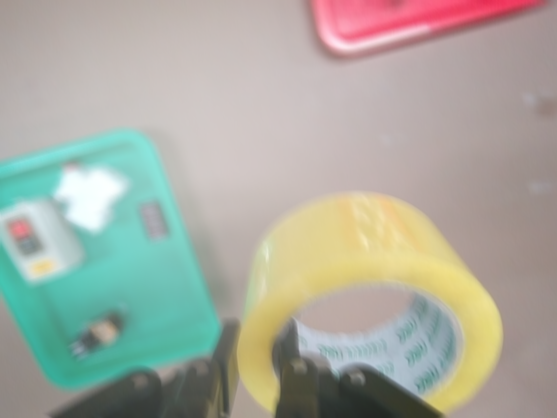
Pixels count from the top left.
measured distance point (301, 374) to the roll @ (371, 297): 0.44 metres.
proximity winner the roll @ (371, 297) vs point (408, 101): Point (408, 101).
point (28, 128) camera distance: 0.43 metres.
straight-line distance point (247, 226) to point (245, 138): 0.12 metres.
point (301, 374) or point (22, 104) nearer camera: Point (301, 374).
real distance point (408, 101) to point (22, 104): 0.50 metres.
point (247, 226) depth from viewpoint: 0.48 metres.
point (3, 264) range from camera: 0.45 metres.
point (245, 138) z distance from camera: 0.45 metres.
